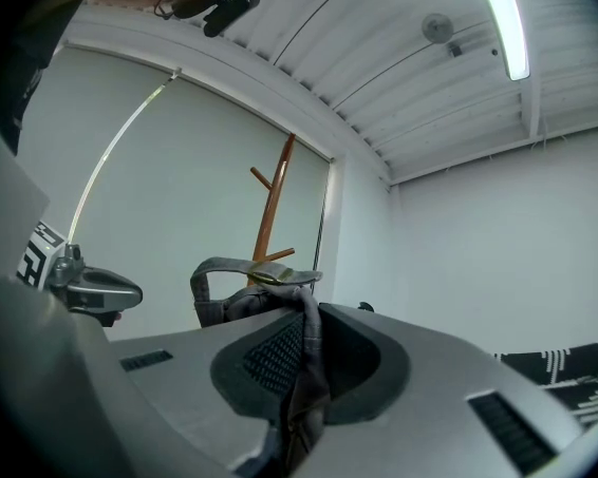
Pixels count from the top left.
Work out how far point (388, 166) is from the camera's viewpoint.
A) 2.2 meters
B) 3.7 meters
A
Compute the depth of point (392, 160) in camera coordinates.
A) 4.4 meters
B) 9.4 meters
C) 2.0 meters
C
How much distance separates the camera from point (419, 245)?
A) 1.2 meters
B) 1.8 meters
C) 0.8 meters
B
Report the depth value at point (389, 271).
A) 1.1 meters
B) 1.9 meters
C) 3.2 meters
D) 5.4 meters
B
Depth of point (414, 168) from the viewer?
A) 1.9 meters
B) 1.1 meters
A
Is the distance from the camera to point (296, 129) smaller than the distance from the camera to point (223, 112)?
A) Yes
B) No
B
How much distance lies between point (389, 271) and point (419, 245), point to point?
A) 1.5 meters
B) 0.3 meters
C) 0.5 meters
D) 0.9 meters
C
